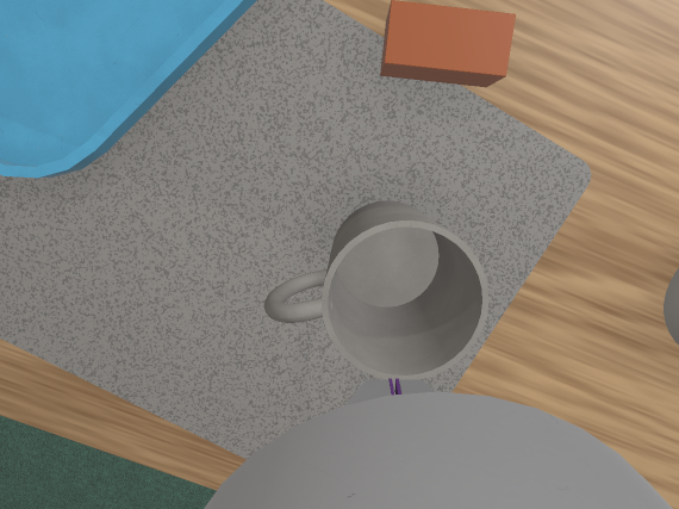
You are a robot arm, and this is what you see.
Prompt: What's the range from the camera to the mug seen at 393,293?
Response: 31.7 centimetres.

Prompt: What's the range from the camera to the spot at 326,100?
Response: 29.7 centimetres.

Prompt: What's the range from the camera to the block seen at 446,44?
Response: 25.2 centimetres.

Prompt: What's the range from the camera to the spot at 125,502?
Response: 145.2 centimetres.

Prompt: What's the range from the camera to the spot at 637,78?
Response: 29.0 centimetres.

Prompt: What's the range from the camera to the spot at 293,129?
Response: 30.1 centimetres.

